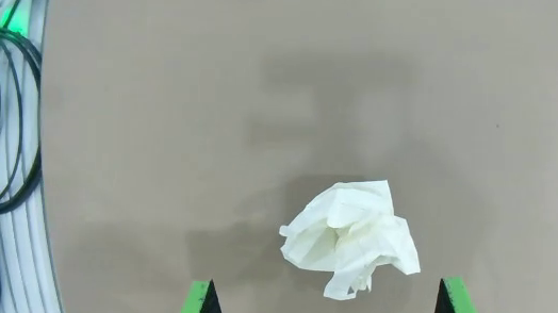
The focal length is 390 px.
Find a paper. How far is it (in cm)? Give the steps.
Pixel: (347, 233)
Edges: (291, 262), (400, 218)
Size in the image = √((400 − 291)² + (262 − 218)²) = 118 px
Physical size ≈ 5.8 cm
Depth = focal length × physical size / size in the image = 390 × 5.8 / 118 = 19.2 cm
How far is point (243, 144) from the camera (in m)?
0.197
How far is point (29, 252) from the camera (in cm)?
34.2
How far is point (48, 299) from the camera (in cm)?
34.7
